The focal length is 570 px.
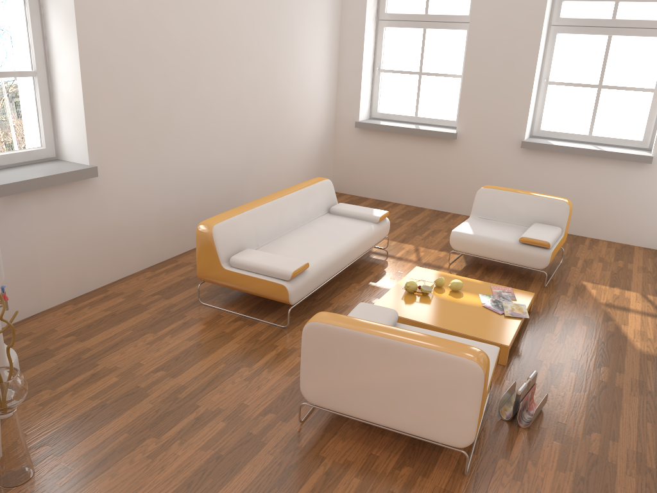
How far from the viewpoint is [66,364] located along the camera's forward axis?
352 centimetres

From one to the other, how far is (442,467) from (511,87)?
16.0 feet

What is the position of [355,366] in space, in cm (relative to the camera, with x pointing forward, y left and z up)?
(279, -13, -59)

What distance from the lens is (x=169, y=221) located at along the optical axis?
16.9ft

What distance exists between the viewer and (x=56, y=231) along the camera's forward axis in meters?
4.13

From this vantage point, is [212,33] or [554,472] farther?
[212,33]

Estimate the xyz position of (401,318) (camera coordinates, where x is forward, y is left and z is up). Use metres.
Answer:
(4.03, -0.52, -0.51)

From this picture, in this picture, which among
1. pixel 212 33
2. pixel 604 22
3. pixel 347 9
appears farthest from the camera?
pixel 347 9

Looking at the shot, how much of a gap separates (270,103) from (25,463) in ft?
14.7

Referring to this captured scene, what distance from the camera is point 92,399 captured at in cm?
320

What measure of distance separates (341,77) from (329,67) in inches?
10.8

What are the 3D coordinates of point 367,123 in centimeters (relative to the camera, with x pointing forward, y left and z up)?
(732, -50, 158)

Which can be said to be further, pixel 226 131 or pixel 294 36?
pixel 294 36

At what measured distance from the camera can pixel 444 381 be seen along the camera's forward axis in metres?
2.62

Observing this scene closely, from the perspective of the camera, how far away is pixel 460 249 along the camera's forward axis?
209 inches

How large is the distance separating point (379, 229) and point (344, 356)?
275 centimetres

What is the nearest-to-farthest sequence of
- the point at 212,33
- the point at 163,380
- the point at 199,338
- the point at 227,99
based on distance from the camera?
1. the point at 163,380
2. the point at 199,338
3. the point at 212,33
4. the point at 227,99

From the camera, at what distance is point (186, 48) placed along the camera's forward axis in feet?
16.1

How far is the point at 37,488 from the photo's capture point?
8.40 ft

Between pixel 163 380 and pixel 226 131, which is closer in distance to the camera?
pixel 163 380

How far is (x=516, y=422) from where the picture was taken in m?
3.19

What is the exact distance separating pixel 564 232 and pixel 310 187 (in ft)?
7.99

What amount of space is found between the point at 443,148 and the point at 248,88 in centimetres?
257
